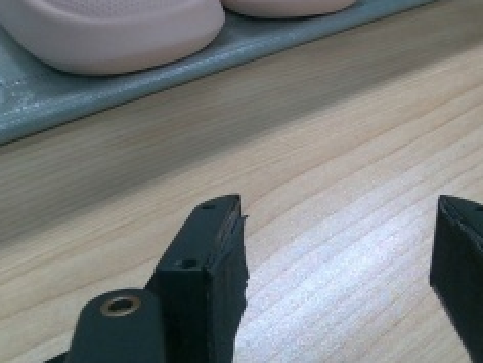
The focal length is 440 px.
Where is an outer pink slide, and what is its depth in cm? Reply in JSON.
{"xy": [99, 33], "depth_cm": 16.4}
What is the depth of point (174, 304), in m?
0.079
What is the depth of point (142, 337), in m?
0.067
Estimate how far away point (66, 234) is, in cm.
15.2
